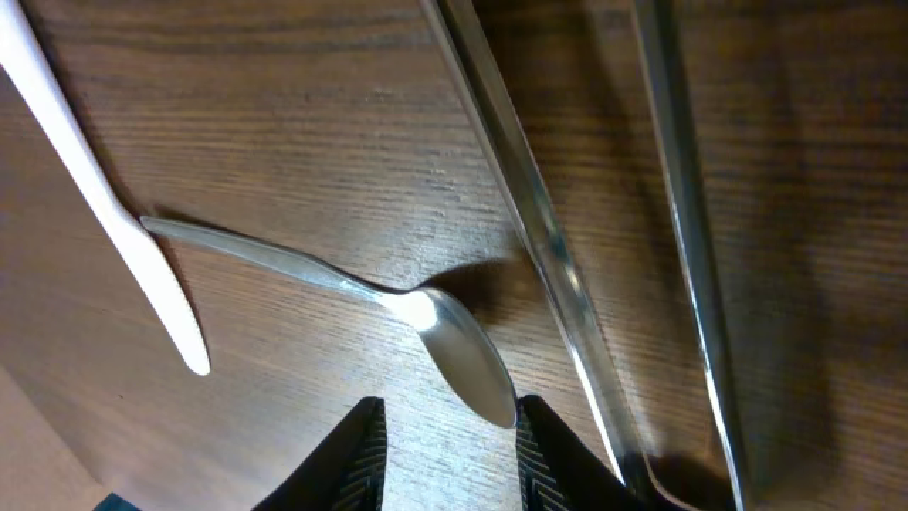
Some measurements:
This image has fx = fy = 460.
* **fingertip-to-spoon at (423, 307) distance (cm):** 3
